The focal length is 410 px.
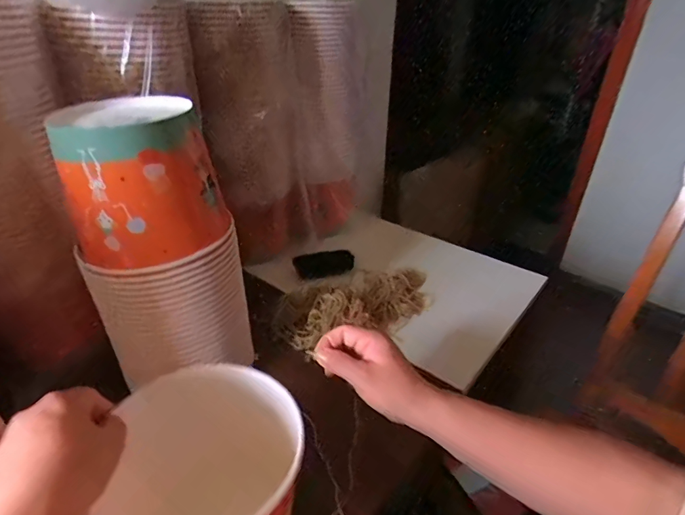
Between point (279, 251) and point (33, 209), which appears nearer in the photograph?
point (33, 209)

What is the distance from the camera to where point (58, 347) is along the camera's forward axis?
0.48 metres

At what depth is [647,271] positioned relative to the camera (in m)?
0.88

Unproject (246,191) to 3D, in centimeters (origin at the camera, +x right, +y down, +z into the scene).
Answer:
(-17.4, -12.0, 75.2)

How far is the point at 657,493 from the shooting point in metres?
0.32

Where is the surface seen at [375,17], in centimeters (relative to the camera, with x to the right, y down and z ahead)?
(5.4, -38.8, 67.0)

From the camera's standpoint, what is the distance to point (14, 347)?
17.90 inches

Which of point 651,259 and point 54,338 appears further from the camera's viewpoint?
point 651,259

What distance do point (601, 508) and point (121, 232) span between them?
475 millimetres

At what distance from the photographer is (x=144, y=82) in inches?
19.52

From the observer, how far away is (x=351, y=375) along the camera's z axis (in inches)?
15.49

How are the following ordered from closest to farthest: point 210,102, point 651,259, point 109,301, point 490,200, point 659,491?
point 659,491 < point 109,301 < point 210,102 < point 490,200 < point 651,259

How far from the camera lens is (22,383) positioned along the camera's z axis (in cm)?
45.4

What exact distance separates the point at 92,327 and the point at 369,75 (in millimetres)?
627

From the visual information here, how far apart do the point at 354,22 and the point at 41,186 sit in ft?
1.75

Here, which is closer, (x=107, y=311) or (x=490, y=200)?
(x=107, y=311)

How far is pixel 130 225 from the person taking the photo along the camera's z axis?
1.261ft

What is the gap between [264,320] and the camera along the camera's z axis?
67.1cm

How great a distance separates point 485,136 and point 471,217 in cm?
32.9

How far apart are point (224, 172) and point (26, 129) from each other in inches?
12.60

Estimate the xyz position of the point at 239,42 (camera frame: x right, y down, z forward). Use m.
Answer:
(-0.146, -0.305, 0.588)

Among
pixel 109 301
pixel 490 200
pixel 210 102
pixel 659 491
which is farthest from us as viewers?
pixel 490 200

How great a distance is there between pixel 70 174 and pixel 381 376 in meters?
0.34
